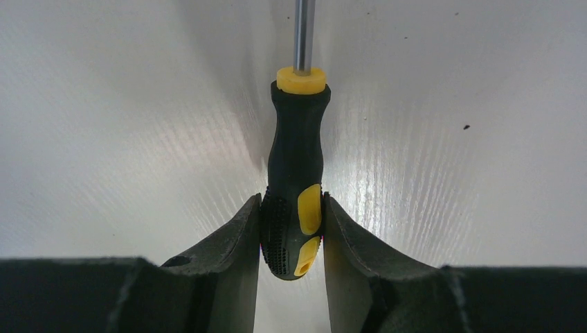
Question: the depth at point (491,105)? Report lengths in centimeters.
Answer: 13 centimeters

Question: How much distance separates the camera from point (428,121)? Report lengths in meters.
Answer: 0.14 meters

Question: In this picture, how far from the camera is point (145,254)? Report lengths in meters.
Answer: 0.21 meters

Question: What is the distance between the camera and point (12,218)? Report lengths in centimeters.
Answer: 18 centimeters

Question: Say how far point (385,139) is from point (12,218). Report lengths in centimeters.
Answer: 22 centimeters

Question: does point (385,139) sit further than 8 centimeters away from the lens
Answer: yep

